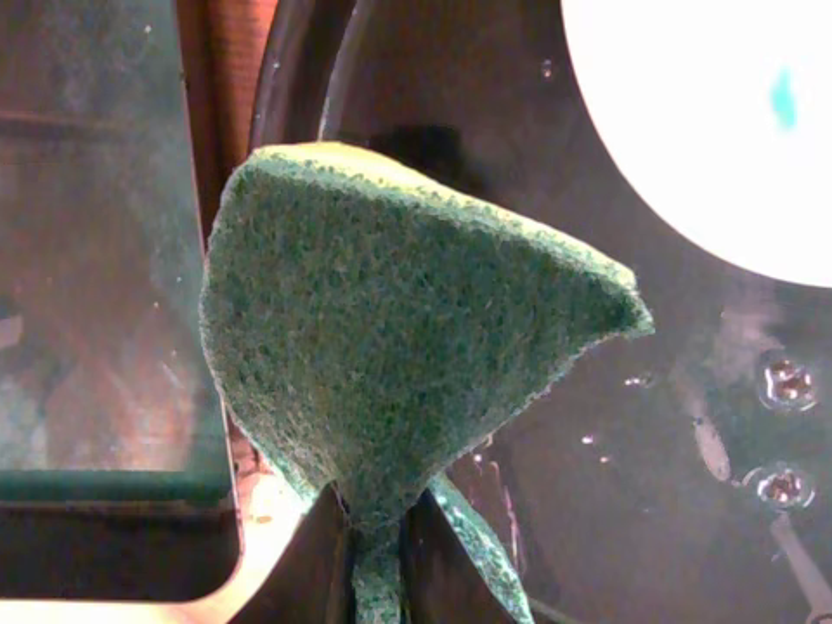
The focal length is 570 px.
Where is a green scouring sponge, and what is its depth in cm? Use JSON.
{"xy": [403, 305], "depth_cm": 8.1}
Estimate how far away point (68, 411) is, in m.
0.22
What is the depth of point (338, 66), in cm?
17.3
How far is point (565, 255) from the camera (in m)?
0.08
